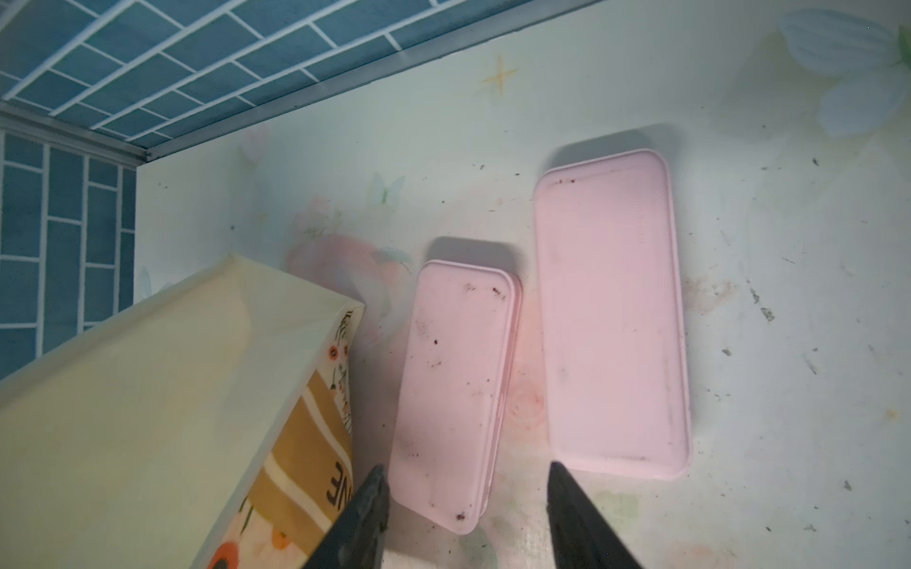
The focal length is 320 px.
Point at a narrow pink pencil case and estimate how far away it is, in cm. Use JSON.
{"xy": [458, 384], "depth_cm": 25.9}
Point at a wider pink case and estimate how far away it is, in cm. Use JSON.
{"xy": [611, 316], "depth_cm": 21.6}
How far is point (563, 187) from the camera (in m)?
0.23
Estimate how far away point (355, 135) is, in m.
0.36
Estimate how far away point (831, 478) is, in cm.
19.2
